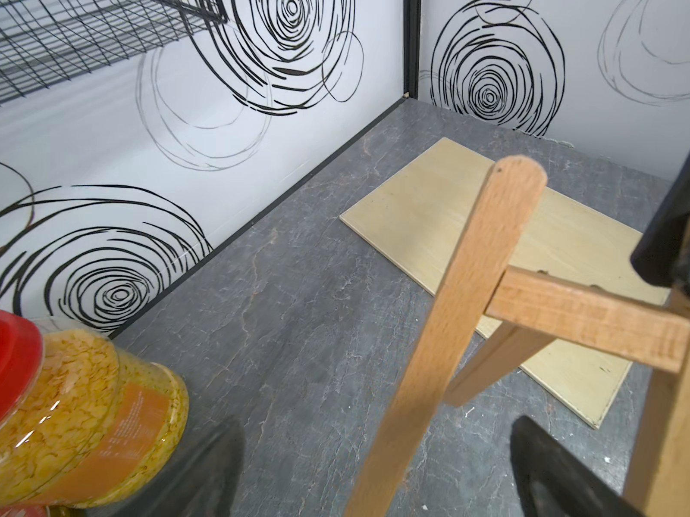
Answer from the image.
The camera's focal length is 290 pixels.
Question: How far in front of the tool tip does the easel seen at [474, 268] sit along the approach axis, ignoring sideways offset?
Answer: 3.2 cm

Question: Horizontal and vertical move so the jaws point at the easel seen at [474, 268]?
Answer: Right 3.5 cm, then up 3.8 cm

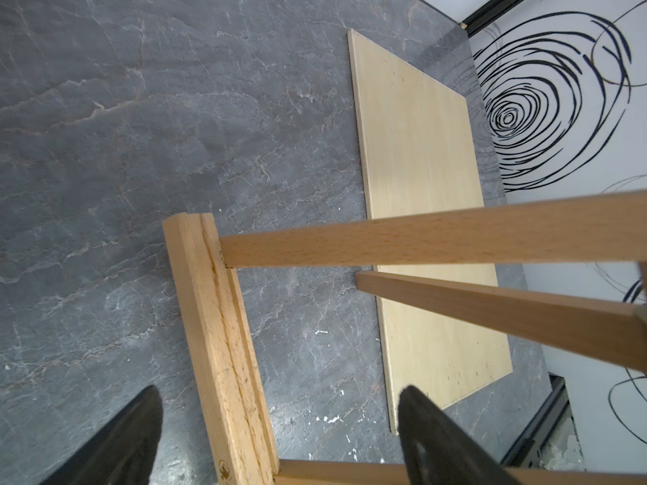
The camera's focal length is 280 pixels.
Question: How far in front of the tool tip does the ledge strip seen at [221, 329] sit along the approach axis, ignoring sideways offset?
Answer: 5.8 cm

